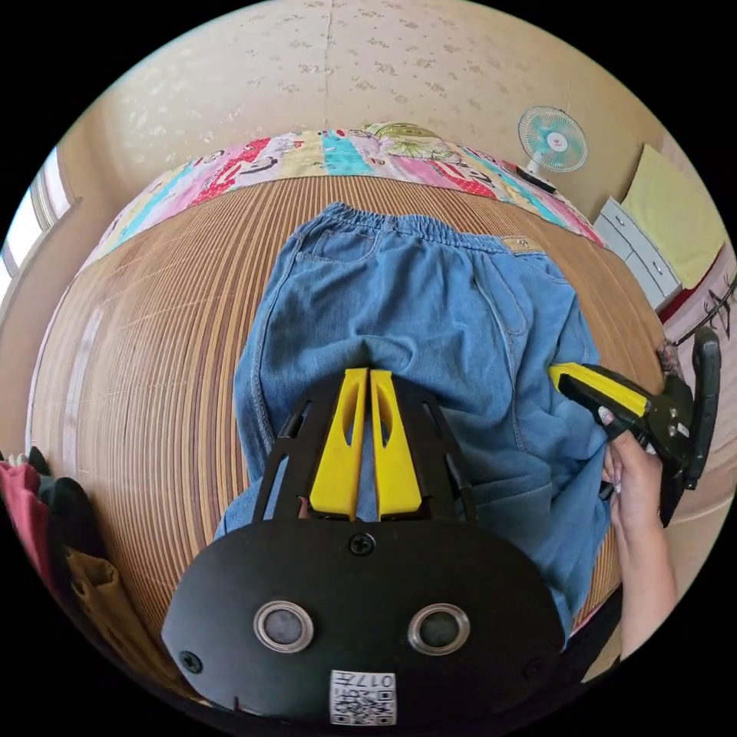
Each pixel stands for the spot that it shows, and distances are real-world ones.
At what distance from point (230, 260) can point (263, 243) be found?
4.7cm

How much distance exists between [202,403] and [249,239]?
22.2 centimetres

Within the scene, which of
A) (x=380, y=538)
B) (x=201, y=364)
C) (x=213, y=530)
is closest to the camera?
(x=380, y=538)

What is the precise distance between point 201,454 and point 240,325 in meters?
0.118

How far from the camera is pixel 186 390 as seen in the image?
148 mm

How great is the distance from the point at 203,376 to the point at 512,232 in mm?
540

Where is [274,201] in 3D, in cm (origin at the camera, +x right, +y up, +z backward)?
(-16.7, 29.6, -27.5)

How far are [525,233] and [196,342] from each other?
0.588 metres

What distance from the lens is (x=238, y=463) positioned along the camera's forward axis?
134mm

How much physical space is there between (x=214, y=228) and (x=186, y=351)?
0.241 metres

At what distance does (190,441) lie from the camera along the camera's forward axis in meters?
0.133

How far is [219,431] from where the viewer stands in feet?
0.459

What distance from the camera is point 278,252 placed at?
219 mm

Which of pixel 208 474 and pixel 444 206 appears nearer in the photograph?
pixel 208 474

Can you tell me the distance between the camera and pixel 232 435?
0.141 m

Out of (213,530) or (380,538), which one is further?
(213,530)

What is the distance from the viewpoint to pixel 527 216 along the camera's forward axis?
1.268ft

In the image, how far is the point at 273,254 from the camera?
0.217 m

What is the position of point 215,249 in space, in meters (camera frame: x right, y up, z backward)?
(-0.216, 0.172, -0.221)

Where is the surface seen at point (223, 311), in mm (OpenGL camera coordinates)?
(-150, 64, -182)

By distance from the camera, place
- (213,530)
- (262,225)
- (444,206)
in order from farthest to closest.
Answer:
(444,206)
(262,225)
(213,530)

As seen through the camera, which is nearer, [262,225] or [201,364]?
[201,364]

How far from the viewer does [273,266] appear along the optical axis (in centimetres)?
20.9
